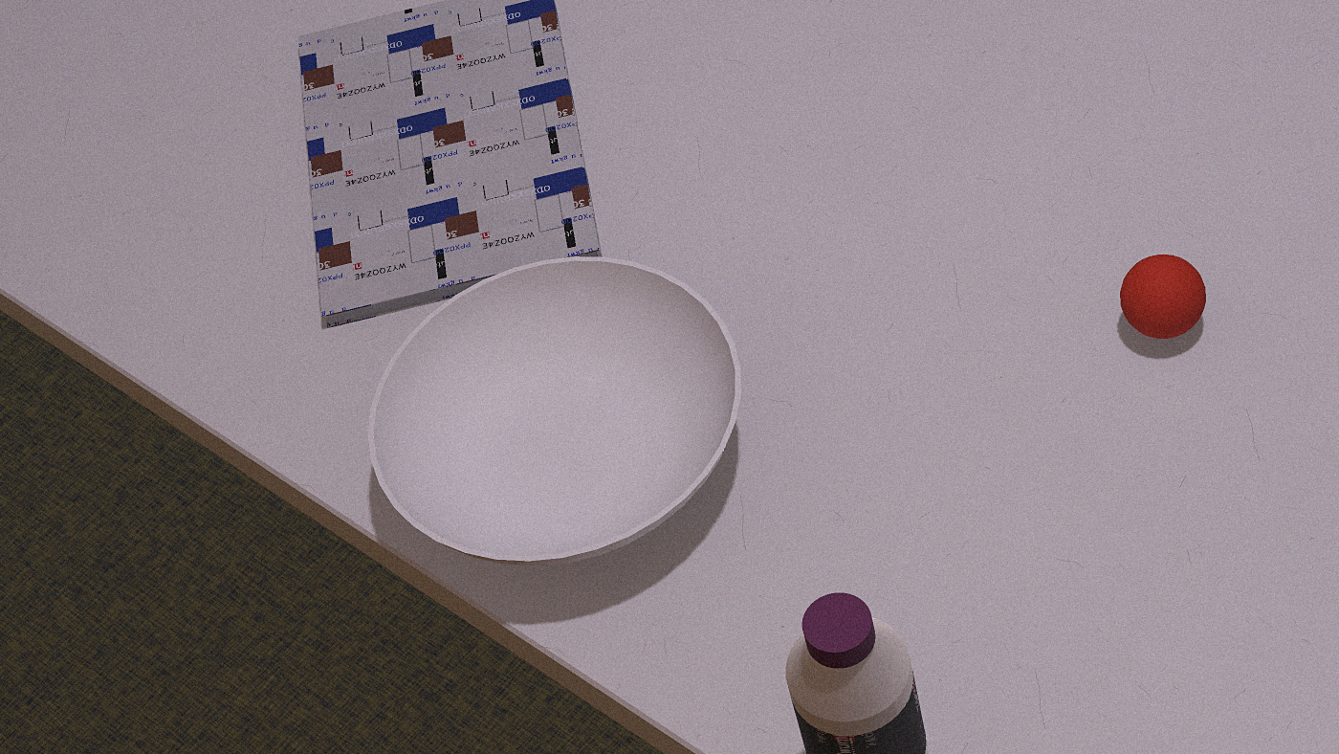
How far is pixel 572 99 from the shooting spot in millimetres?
1448

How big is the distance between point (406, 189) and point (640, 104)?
0.145m

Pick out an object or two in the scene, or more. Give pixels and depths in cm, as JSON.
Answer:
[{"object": "book", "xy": [440, 153], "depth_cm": 143.5}, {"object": "bottle", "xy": [853, 682], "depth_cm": 106.6}]

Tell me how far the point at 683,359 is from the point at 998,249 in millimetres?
181

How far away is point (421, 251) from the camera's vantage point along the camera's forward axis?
54.74 inches

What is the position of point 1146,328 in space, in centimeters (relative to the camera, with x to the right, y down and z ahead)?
(23.9, -2.4, 125.3)

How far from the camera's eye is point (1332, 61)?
1369mm

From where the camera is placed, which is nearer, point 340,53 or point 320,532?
point 340,53

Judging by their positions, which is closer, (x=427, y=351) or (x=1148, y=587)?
(x=1148, y=587)

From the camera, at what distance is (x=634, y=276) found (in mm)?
1309

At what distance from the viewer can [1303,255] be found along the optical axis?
1.290 metres

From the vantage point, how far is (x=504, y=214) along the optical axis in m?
1.396

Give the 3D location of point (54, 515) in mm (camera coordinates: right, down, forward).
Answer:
(-560, 126, 2272)

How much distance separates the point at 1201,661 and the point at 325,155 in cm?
59.6

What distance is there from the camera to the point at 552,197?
1397mm

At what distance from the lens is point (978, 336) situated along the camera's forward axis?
1.296 metres

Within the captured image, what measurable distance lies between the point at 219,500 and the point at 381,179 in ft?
2.888

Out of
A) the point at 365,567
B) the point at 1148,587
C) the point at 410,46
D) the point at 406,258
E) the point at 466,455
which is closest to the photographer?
the point at 1148,587
